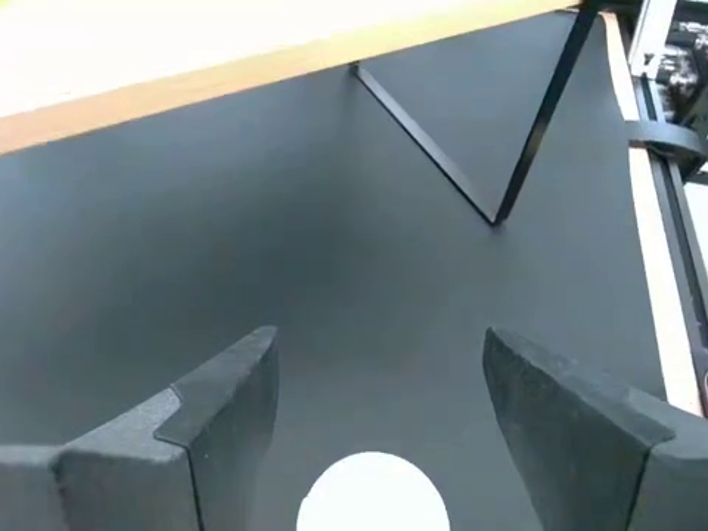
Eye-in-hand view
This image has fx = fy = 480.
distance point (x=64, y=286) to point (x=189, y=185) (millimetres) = 101
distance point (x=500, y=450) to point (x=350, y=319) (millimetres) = 98
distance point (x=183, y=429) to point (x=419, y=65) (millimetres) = 411
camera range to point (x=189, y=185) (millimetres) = 319
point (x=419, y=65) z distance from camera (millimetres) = 415
